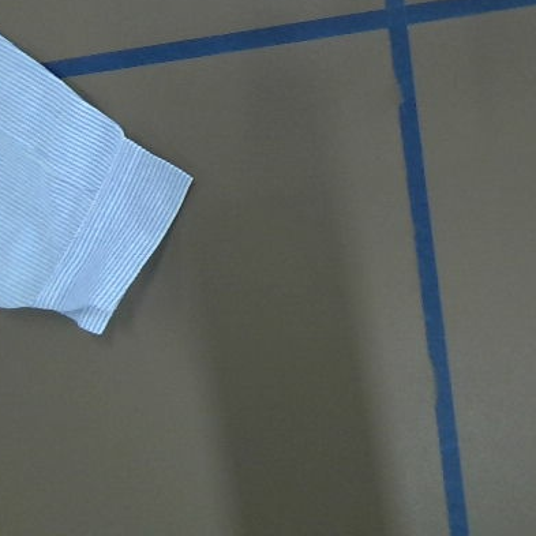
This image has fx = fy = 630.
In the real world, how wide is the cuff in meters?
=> Measured across, the cuff comes to 0.043 meters.
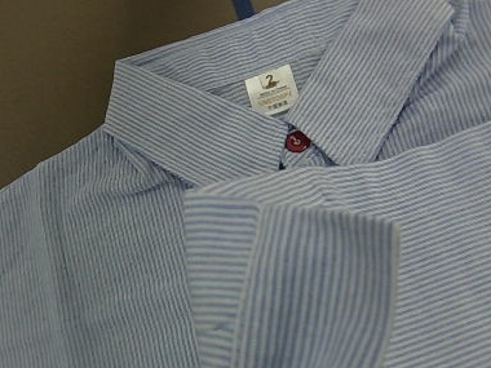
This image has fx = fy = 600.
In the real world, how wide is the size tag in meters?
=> Measured across, the size tag comes to 0.025 meters.
